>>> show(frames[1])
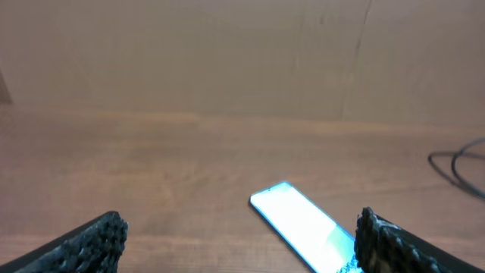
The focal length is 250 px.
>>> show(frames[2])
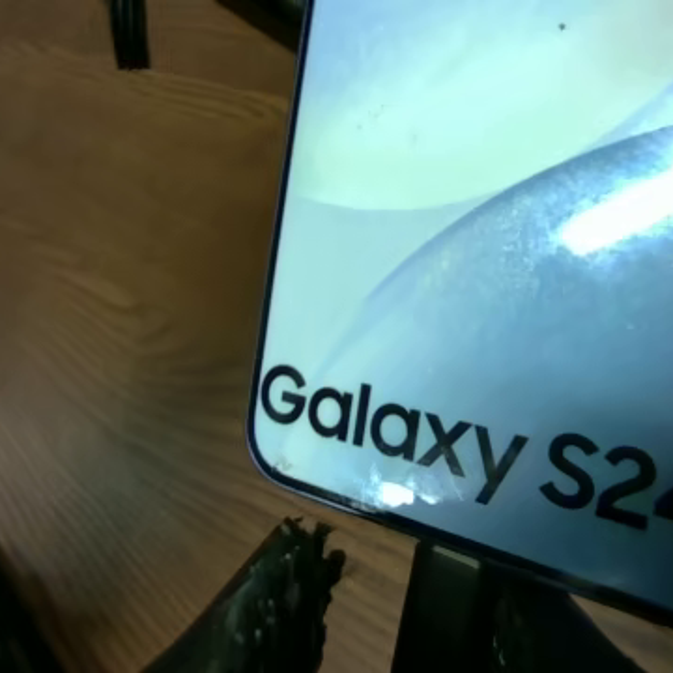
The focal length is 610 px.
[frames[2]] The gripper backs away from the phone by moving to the left.
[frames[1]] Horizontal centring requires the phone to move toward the left.
